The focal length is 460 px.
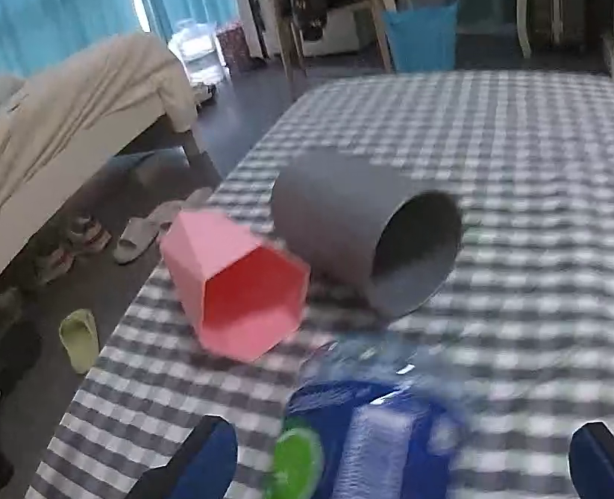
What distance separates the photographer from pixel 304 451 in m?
0.134

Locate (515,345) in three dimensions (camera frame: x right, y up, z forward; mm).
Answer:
(102, -47, 208)

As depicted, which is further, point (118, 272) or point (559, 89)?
point (118, 272)

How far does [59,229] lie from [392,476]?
5.559 feet

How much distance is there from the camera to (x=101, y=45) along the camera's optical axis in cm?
144.5

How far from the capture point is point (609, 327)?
19.4 centimetres

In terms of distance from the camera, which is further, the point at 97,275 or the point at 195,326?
the point at 97,275

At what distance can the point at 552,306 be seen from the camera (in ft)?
0.712

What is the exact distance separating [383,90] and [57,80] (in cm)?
124.2

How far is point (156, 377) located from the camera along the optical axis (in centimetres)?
26.4

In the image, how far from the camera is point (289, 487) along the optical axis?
4.98 inches

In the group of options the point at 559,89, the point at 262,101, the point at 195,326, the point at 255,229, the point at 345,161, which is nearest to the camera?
the point at 195,326

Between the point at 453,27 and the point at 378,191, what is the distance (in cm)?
197.4

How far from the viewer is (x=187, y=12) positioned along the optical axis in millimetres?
3245

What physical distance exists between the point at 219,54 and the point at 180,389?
293.4 centimetres

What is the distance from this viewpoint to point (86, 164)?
4.572ft

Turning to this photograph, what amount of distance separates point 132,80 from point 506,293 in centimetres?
159.4

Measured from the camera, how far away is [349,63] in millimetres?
2348

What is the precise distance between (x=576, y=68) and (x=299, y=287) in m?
2.124

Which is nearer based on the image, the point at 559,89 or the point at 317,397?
the point at 317,397

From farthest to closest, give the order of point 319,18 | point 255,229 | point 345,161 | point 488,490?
point 319,18 → point 255,229 → point 345,161 → point 488,490

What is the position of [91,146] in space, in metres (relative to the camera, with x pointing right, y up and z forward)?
(-0.729, 0.349, 1.394)

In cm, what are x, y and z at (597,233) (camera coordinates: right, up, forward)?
(17.9, 1.4, 24.7)
